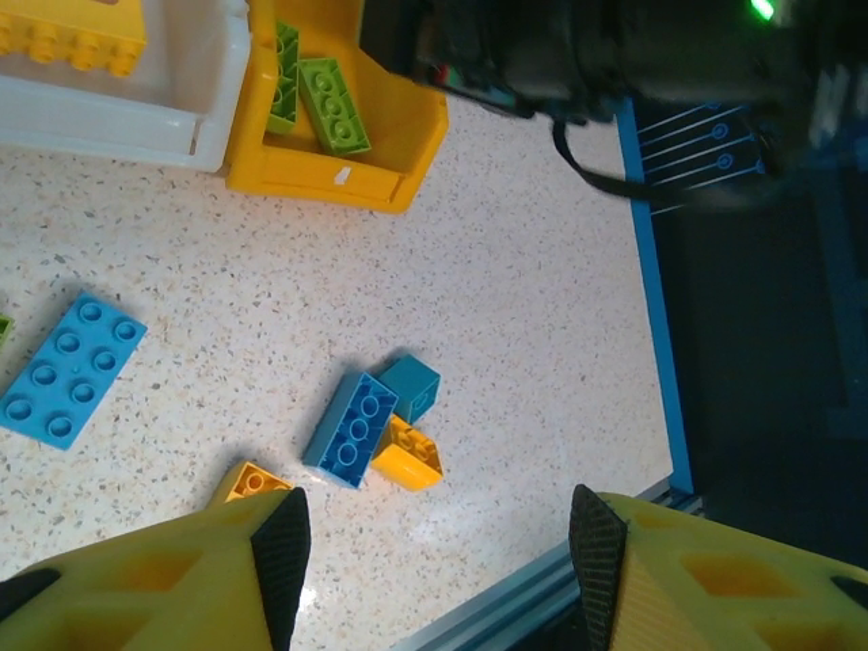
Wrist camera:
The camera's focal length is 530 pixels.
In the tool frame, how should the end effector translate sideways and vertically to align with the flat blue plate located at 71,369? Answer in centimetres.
Left by 16.2 cm, down by 4.8 cm.
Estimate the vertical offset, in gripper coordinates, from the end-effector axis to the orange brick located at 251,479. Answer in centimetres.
Down by 12.6 cm.
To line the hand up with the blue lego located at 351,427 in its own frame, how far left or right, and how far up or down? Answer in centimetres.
Left by 5.4 cm, down by 12.7 cm.
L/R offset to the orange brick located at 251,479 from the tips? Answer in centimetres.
Left by 10.0 cm.
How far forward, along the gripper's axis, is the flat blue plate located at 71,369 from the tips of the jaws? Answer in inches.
4.9 in.
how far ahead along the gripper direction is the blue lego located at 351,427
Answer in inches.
7.3 in.
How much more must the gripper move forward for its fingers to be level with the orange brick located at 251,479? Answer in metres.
0.141 m.
